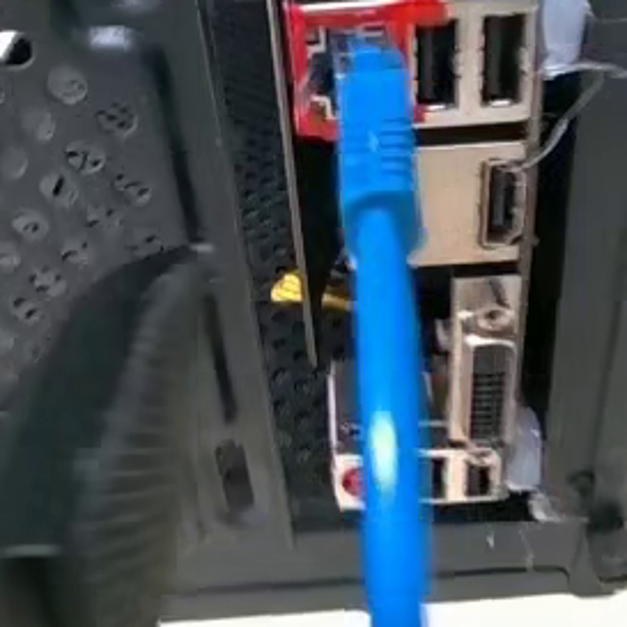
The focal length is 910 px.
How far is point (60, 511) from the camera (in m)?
0.063
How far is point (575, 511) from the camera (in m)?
0.183
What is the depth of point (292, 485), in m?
0.168
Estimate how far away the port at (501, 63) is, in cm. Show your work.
True span ~ 1.2 cm
Edge pixels: (500, 105), (504, 17)
Apparent span = sqrt((504 - 500)**2 + (105 - 17)**2) = 88 px
Depth = focal length * true span / apparent span = 910 * 1.2 / 88 = 12.4 cm
